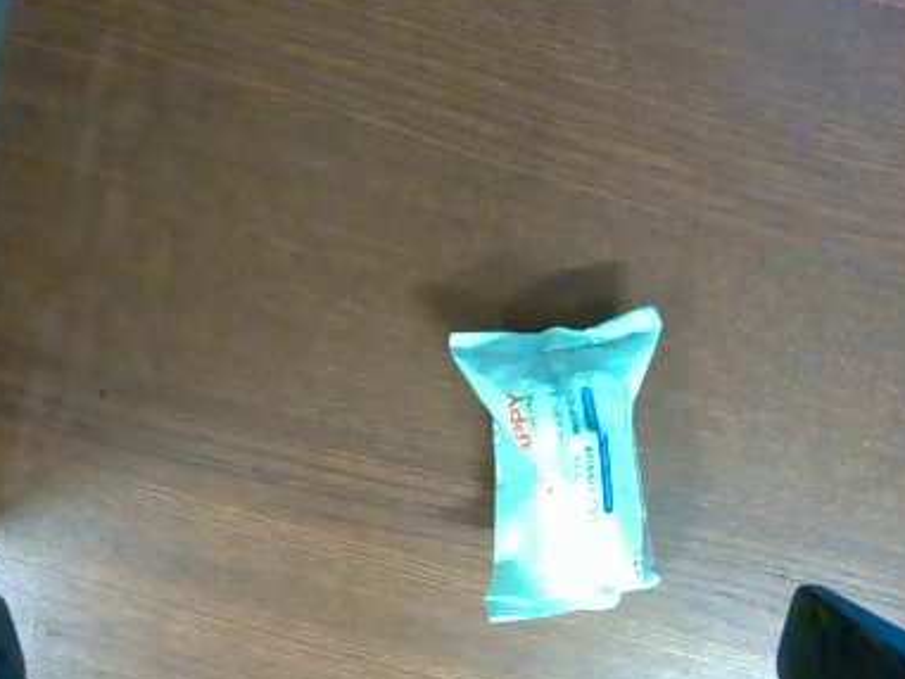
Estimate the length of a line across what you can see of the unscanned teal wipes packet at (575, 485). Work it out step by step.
True size: about 11.8 cm
Endpoints: (554, 329), (593, 608)
Apparent size = sqrt((593 - 554)^2 + (608 - 329)^2) = 282 px
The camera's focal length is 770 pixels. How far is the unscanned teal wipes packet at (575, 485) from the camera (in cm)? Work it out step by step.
Distance from the camera = focal length * true size / apparent size = 770 * 11.8 / 282 = 32.2 cm
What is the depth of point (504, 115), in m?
0.331
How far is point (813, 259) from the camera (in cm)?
33.3
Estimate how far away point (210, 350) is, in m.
0.347
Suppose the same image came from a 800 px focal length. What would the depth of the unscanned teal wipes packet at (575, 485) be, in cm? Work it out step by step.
Distance from the camera = focal length * true size / apparent size = 800 * 11.8 / 282 = 33.5 cm
